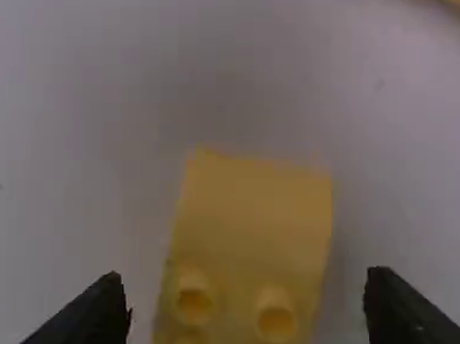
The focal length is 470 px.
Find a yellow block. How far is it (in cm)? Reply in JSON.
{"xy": [246, 235], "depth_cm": 8.9}
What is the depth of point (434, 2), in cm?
9.7
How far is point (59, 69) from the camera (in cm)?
10.4
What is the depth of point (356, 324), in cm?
11.5
